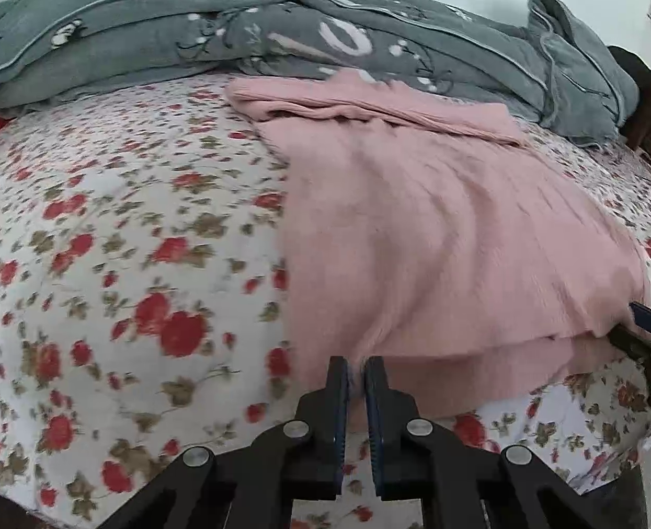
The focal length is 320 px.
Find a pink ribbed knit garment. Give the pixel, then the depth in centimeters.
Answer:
(437,245), 16.4 centimeters

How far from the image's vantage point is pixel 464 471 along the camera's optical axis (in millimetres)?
55

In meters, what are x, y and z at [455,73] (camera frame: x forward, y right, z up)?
(0.492, 0.233, 0.366)

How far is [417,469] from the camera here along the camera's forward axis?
0.063 m

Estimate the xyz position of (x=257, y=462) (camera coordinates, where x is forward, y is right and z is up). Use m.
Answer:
(0.063, -0.017, -0.045)

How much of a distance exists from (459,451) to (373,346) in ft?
0.243

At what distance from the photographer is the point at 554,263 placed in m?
0.170

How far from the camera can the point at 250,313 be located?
0.144 meters

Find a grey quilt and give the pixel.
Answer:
(253, 42)

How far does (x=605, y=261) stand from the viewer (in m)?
0.183

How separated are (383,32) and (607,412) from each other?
0.610 m

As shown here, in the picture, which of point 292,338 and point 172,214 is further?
point 172,214

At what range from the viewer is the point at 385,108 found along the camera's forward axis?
30.9 cm

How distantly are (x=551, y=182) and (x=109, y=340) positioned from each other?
1.257ft

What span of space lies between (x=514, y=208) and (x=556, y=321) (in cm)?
9.4

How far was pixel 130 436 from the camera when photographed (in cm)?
11.3

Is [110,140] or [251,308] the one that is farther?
[110,140]

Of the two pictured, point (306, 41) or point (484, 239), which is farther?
point (306, 41)

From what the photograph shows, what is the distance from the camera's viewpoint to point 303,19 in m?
0.416
